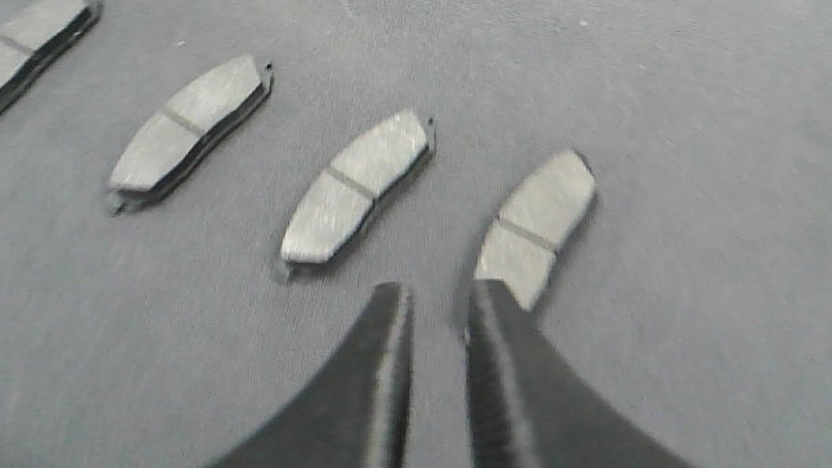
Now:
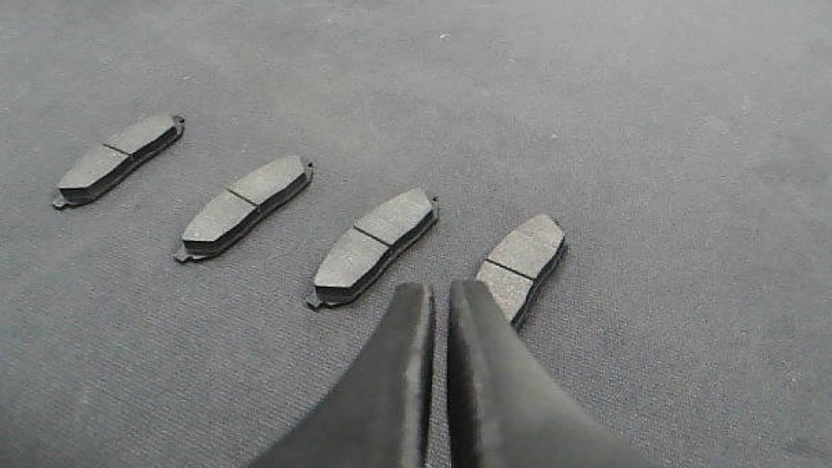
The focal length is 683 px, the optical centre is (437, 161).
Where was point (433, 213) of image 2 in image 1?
[429, 146]
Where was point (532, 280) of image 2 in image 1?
[554, 247]
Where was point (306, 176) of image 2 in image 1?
[264, 86]
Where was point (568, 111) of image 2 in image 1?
out of view
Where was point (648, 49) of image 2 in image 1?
out of view
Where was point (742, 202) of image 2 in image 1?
[820, 127]
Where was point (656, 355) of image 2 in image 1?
[705, 350]
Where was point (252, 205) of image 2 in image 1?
[197, 134]
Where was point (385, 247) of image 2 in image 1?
[369, 201]
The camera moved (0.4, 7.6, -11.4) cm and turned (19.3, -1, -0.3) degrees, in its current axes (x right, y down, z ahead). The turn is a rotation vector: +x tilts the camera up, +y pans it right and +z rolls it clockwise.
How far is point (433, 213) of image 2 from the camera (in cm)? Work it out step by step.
In image 1: (429, 146)
Lens distortion: small
Without the rotation = (429, 146) rotated by (-19.3, 1, 0.3) degrees = (440, 383)
Disparity in y = 383 − 213 = 170 px
Pixels from centre = 383 − 161 = 222 px
Depth = (focal length × move down − pixels from centre × move ahead) ÷ disparity = (683 × 7.6 − 222 × (-11.4)) ÷ 170 = (5190.8 − (-2530.8)) ÷ 170 = 7721.6 ÷ 170 = 45.4 cm
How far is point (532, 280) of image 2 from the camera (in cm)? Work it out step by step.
In image 1: (554, 247)
Lens distortion: small
Without the rotation = (554, 247) rotated by (-19.3, 1, 0.3) degrees = (579, 503)
Disparity in y = 503 − 280 = 223 px
Pixels from centre = 503 − 161 = 342 px
Depth = (focal length × move down − pixels from centre × move ahead) ÷ disparity = (683 × 7.6 − 342 × (-11.4)) ÷ 223 = (5190.8 − (-3898.8)) ÷ 223 = 9089.6 ÷ 223 = 40.8 cm
